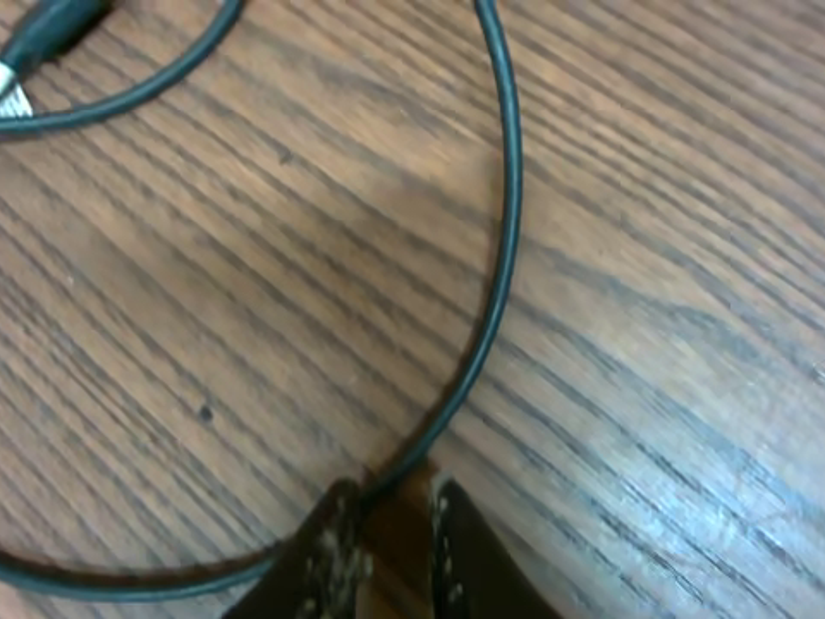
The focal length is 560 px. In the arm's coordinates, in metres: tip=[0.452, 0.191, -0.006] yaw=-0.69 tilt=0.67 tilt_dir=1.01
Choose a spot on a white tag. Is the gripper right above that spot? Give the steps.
White tag: pixel (6, 83)
Spot straight below the gripper: (398, 505)
Offset right in the image ≈ -0.087 m
Offset up in the image ≈ 0.086 m
Image right, in the arm's axes = (cos(yaw), sin(yaw)) = (cos(-0.69), sin(-0.69)) = (0.771, -0.637)
Image up, in the arm's axes = (-sin(yaw), cos(yaw)) = (0.637, 0.771)
Move = offset right × image right + offset up × image up = -0.087 × (0.771, -0.637) + 0.086 × (0.637, 0.771) = (-0.012, 0.122) m
Goal = tip + move = (0.452, 0.191) + (-0.012, 0.122) = (0.440, 0.313) m
Distance to move = √((-0.012)² + 0.122²) = 0.123 m
Lined up (within 0.02 m)? 0.123 ≥ 0.02, so no
